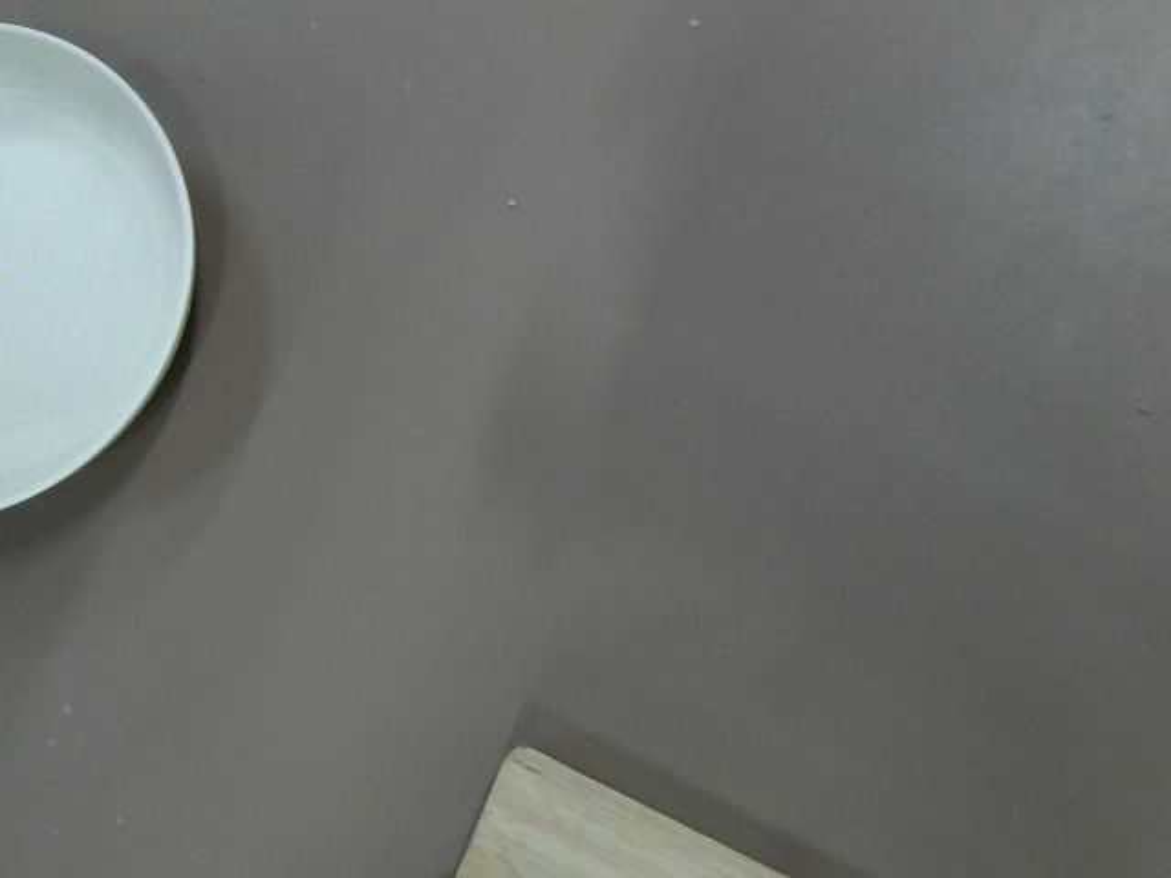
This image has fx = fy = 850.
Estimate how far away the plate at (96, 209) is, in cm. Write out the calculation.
True size: about 15.7 cm
Edge pixels: (96, 61), (96, 454)
Size in pixels = 454 - 61 = 393 px
Depth = focal length * true size / size in pixels = 850 * 15.7 / 393 = 34.0 cm
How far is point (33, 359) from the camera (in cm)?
34.5
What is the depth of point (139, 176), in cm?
34.3
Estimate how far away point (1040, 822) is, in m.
0.26
